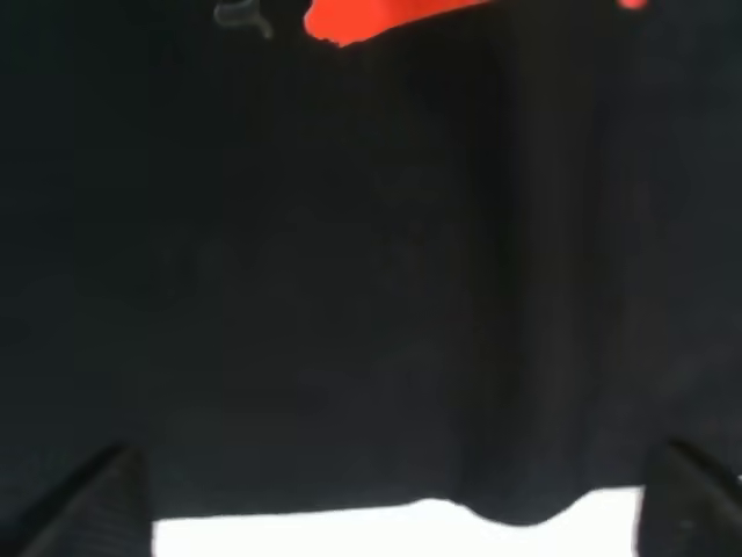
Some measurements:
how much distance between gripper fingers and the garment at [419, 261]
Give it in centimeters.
5.0

